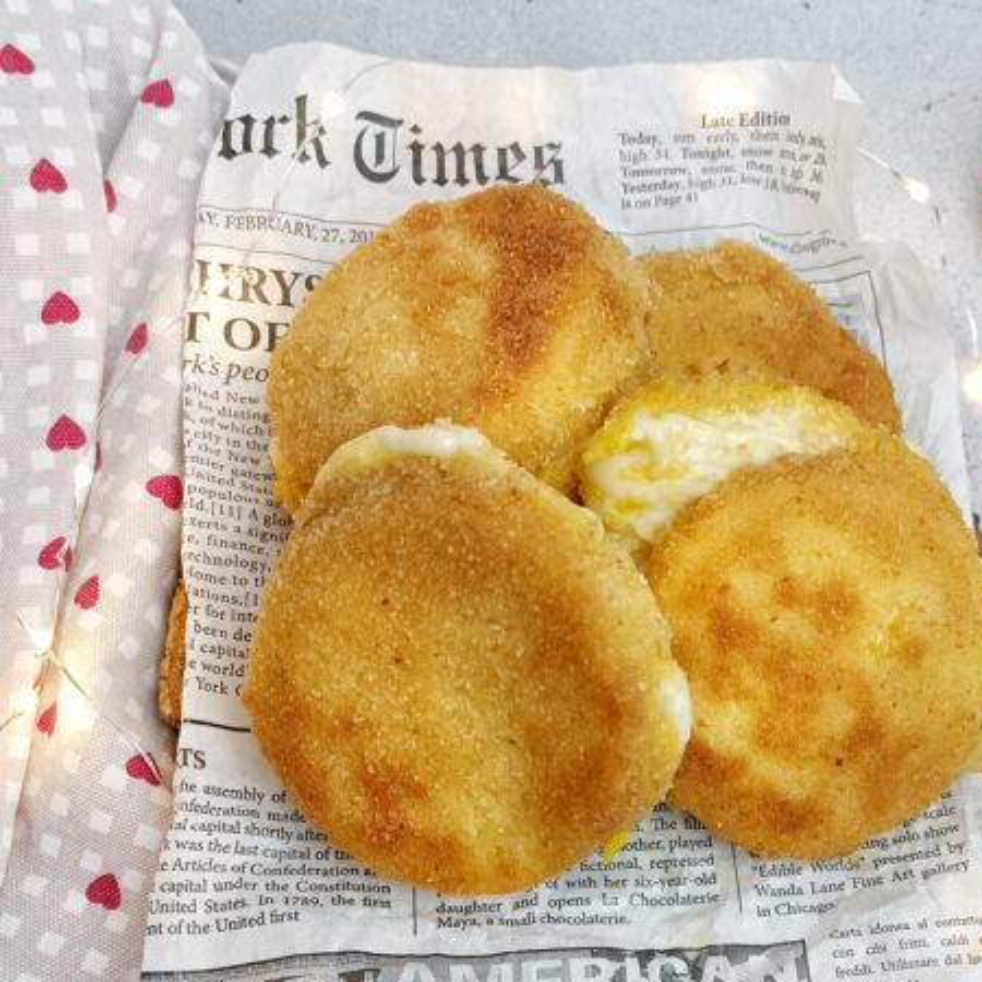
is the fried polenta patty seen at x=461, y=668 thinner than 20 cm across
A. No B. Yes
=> B. Yes
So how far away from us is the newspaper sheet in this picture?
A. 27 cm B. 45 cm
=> B. 45 cm
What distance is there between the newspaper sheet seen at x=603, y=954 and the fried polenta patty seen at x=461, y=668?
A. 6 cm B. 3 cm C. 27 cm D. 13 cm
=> A. 6 cm
